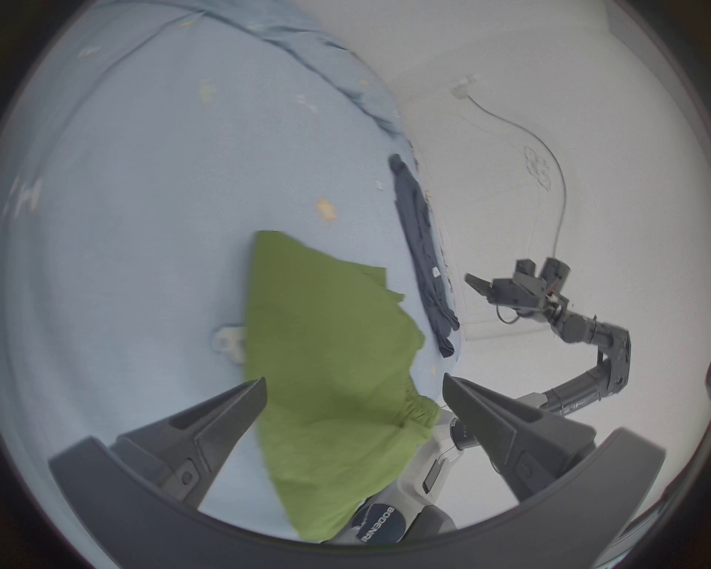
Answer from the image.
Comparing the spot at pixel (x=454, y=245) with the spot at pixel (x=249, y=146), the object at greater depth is the spot at pixel (x=454, y=245).
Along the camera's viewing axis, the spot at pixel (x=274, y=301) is 145 millimeters out.
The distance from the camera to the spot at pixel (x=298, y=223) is 212 millimeters.
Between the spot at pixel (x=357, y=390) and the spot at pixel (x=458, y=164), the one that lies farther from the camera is the spot at pixel (x=458, y=164).
